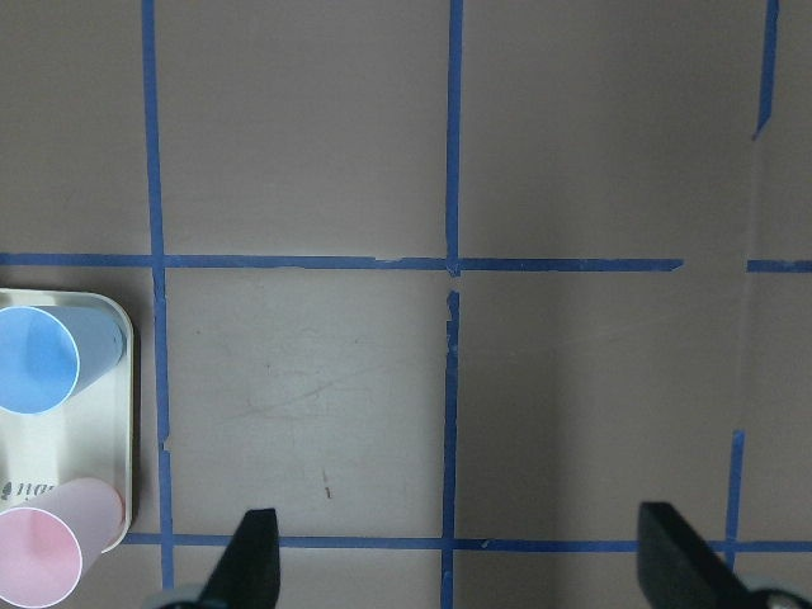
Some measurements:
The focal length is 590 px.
### How far in front of the end effector tip, along its axis, is the cup at (57, 349) in cm? Use a full sentence.
Along the gripper's pointing direction, the cup at (57, 349) lies ahead of the fingertips by 30.0 centimeters.

### Should the TCP slide left or right to align with the tray at (80, 438)? Use a full sentence.
Compared with the jaws, the tray at (80, 438) is off to the left.

### Sideways, where's the cup at (57, 349) compared to the fingertips in cm? Use a full sentence.
The arm's lateral step to align the jaws with the cup at (57, 349) is 29.2 centimeters left.

### How far ahead along the tool axis is the tray at (80, 438) from the TCP in cm? Use a full sentence.
The remaining forward travel before the fingers are even with the tray at (80, 438) is 32.6 centimeters.

